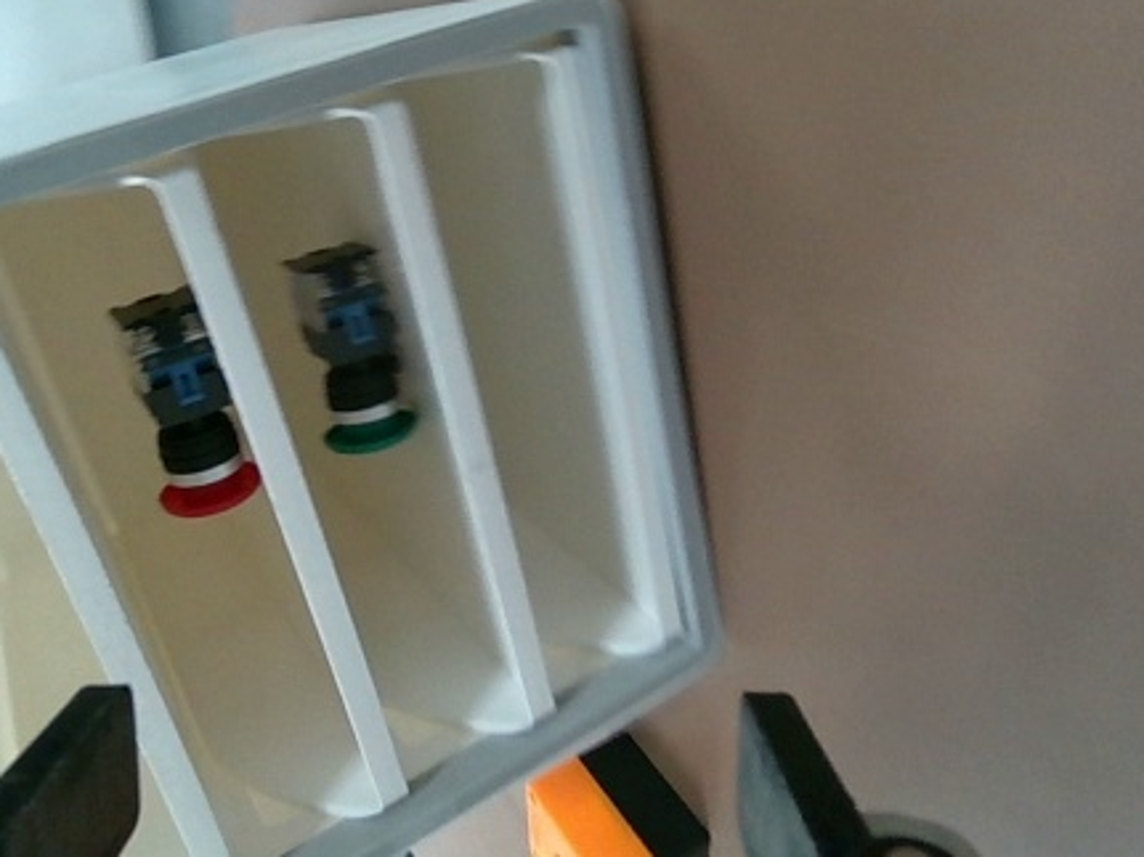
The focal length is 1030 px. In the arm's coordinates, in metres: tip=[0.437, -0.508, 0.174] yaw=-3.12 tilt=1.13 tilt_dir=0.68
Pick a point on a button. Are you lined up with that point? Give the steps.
Button: at (195, 423)
Spot straight below the gripper: (1114, 367)
Gap right in the picture ≈ -0.209 m
Gap up in the picture ≈ -0.095 m
Picture right, in the arm's axes = (cos(yaw), sin(yaw)) = (cos(-3.12), sin(-3.12)) = (-1.000, -0.022)
Picture up, in the arm's axes = (-sin(yaw), cos(yaw)) = (0.022, -1.000)
Move = gap right * picture right + gap up * picture up = -0.209 * (-1.000, -0.022) + (-0.095) * (0.022, -1.000) = (0.207, 0.100) m
New position = tip + move = (0.437, -0.508) + (0.207, 0.100) = (0.644, -0.408) m
Distance to move = sqrt(0.207^2 + 0.100^2) = 0.230 m
Lined up (within 0.02 m)? 0.230 >= 0.02, so no
